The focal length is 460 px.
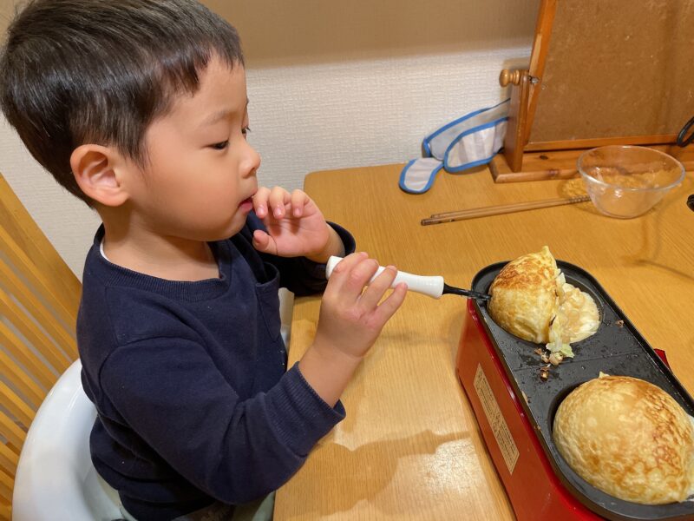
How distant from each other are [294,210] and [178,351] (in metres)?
0.29

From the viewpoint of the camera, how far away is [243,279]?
700 millimetres

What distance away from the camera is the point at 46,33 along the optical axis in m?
0.47

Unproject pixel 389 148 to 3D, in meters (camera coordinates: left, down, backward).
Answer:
(-0.11, -0.29, -1.16)

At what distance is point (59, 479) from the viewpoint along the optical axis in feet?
2.09

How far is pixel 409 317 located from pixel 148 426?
40 cm

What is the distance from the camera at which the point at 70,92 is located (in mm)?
462

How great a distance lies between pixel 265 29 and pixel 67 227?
0.81m

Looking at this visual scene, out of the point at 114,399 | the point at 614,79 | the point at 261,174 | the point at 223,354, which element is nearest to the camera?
the point at 114,399

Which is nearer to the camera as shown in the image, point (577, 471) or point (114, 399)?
point (577, 471)

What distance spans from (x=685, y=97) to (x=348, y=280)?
35.4 inches

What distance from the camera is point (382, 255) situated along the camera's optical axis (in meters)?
0.85

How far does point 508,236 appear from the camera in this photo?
0.86 metres

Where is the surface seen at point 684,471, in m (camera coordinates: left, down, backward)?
(-0.29, 0.18, -0.39)

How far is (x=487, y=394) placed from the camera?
533mm

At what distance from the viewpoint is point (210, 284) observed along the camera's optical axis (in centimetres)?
63

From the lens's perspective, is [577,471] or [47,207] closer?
[577,471]

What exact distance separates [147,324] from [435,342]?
0.40m

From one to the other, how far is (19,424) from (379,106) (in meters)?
0.96

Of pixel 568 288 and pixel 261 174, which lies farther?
pixel 261 174

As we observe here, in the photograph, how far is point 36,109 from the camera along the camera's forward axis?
473mm

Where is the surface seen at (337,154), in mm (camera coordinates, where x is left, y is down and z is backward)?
(26, -271, -1169)

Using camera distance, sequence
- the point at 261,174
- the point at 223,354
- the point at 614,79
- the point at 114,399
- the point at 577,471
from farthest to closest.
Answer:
the point at 261,174 > the point at 614,79 > the point at 223,354 > the point at 114,399 > the point at 577,471
